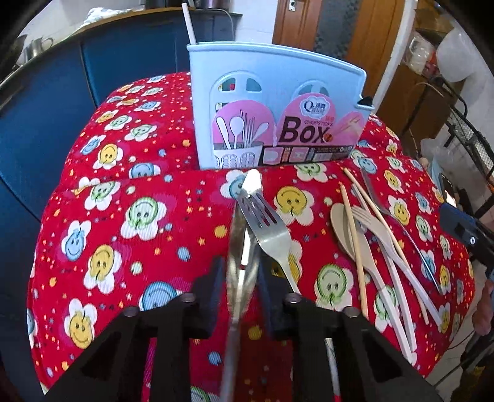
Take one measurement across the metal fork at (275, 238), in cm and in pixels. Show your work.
True size ~ 2.0 cm
Endpoints: (260, 247), (288, 232)
Apparent size = sqrt((288 - 260)**2 + (247 - 232)**2) = 32 px
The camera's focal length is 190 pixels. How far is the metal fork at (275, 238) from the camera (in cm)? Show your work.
Depth = focal length * true size / apparent size = 190 * 2.0 / 32 = 11.9 cm
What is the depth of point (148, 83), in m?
0.294
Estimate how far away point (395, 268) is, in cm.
12.4
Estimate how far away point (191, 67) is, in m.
0.102
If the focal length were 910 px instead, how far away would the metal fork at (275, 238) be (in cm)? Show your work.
Depth = focal length * true size / apparent size = 910 * 2.0 / 32 = 56.9 cm
